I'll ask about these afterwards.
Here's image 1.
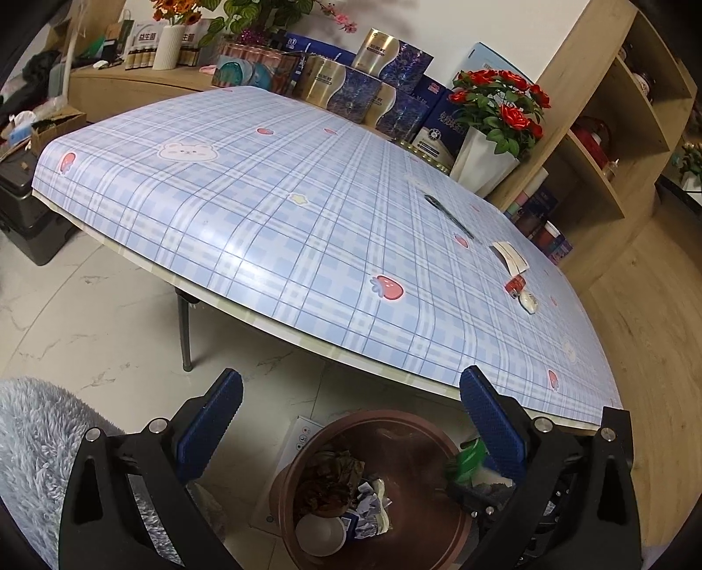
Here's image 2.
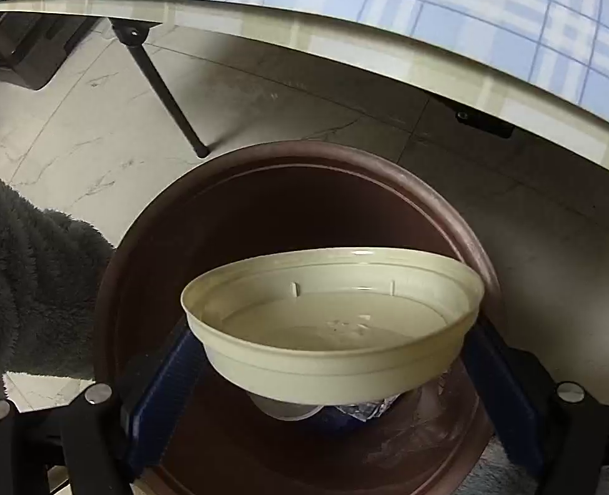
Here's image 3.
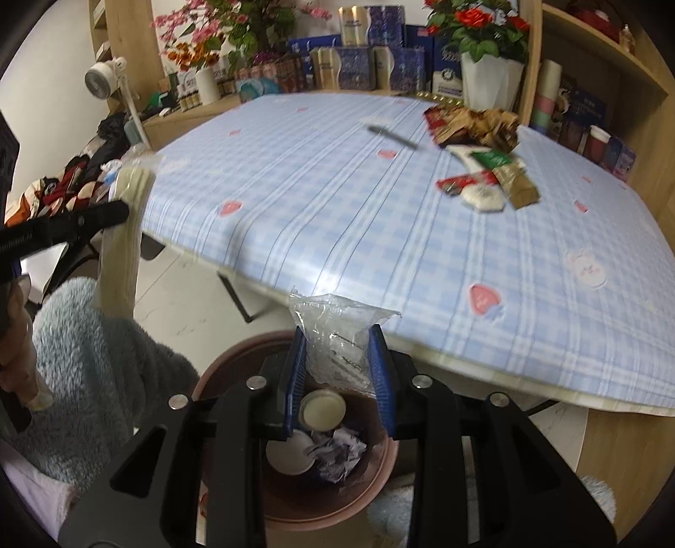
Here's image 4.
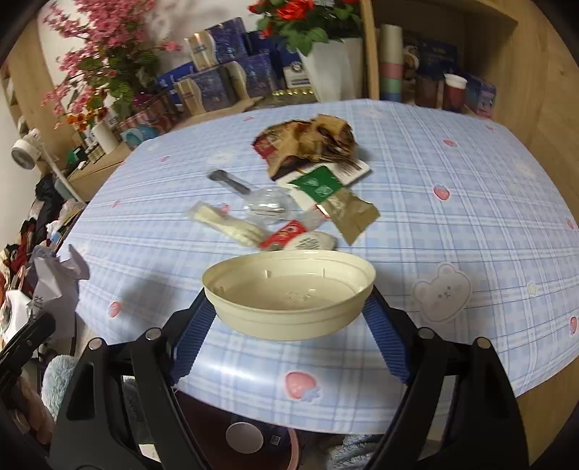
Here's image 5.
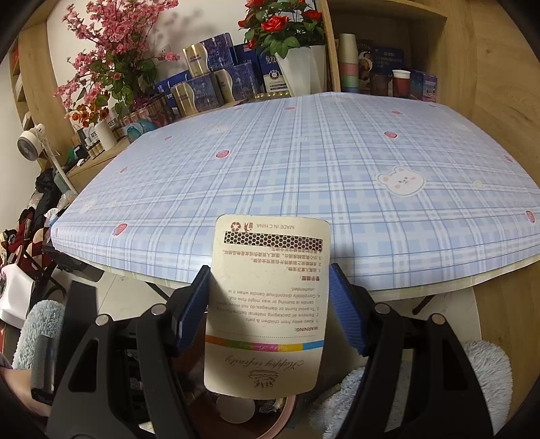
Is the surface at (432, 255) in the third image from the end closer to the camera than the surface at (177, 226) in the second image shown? yes
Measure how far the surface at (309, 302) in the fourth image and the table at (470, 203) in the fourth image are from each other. roughly 10.4 inches
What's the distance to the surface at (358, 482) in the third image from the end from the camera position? roughly 12.4 inches
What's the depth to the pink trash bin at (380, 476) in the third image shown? roughly 8.1 inches
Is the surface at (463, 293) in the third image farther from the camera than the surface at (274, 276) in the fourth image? yes
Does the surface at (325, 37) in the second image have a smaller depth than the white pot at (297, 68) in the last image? yes
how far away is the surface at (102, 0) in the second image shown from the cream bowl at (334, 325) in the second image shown roughly 7.2 inches
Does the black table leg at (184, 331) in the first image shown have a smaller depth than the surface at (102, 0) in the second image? no
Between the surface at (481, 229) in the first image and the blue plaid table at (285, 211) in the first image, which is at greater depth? the surface at (481, 229) in the first image
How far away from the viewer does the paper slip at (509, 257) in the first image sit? roughly 15.9 inches
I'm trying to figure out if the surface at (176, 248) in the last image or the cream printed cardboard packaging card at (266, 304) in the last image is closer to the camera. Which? the cream printed cardboard packaging card at (266, 304) in the last image
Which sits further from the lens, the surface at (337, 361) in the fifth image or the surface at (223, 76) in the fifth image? the surface at (223, 76) in the fifth image
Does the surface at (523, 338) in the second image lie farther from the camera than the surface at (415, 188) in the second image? yes
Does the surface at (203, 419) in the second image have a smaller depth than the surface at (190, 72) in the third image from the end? yes
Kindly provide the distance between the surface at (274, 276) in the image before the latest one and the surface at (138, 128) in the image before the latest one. roughly 33.4 inches
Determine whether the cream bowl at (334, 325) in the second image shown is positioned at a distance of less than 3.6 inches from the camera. no
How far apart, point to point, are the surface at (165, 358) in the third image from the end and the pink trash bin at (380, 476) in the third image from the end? roughly 13.9 inches
